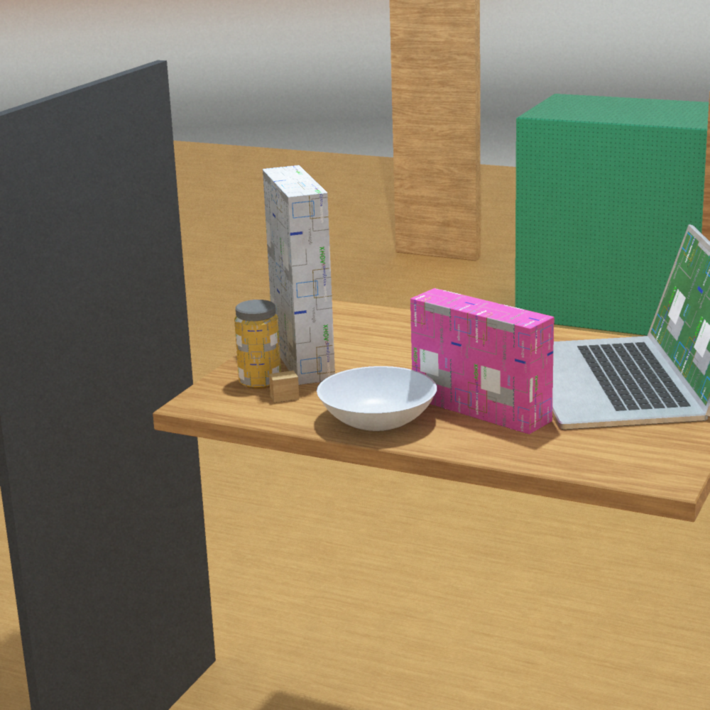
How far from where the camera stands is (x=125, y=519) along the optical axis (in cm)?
270.7

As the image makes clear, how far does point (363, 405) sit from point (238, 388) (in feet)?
0.713

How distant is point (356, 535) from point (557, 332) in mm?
1286

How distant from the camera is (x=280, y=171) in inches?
91.07

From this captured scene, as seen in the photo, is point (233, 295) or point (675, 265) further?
point (233, 295)

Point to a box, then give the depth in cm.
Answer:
(300, 271), 221.8 cm

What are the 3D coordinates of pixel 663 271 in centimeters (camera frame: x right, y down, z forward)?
(99.7, -27.0, 470.1)

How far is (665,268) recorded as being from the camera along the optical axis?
4.694 meters

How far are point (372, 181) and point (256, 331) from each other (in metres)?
4.625

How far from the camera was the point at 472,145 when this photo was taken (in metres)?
5.451

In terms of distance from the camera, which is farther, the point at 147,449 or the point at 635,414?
the point at 147,449

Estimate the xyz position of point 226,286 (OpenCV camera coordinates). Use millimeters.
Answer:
(-479, -256, 5432)

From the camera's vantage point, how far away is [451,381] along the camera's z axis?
215.1 cm

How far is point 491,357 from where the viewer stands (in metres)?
2.085

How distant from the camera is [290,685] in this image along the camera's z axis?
3.012 m

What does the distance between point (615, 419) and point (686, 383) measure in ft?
0.550

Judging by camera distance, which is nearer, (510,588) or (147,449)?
(147,449)

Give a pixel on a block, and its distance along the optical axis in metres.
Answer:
[284,386], 2.216 metres

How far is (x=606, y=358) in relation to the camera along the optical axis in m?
2.309
